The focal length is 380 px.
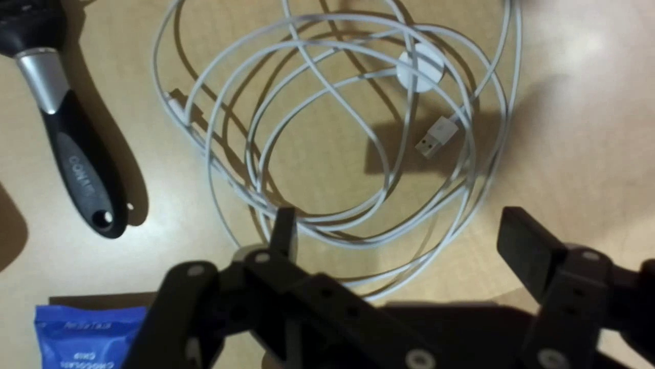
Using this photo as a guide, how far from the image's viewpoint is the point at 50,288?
0.824ft

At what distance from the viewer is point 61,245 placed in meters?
0.247

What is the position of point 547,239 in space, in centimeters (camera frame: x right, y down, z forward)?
(7.5, 1.9, 13.1)

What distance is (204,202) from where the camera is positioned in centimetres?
24.4

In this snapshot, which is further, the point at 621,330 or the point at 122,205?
the point at 122,205

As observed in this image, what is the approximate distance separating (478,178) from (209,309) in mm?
196

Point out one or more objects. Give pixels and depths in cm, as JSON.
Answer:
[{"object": "charger", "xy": [421, 68], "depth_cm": 23.0}]

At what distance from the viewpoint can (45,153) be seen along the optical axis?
23.7cm

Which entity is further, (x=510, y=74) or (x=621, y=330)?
(x=510, y=74)

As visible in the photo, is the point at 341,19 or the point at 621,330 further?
the point at 341,19

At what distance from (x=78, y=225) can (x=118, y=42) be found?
119mm

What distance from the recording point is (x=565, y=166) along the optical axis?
244 mm

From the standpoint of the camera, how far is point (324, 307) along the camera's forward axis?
0.286 ft

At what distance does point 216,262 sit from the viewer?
25.0 cm

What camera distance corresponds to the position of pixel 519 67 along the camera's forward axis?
0.766 feet

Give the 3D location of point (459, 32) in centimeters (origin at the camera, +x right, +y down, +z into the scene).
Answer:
(7.9, -9.4, 23.1)

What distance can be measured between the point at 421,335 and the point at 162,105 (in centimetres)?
21.3

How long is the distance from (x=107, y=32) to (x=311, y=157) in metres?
0.144
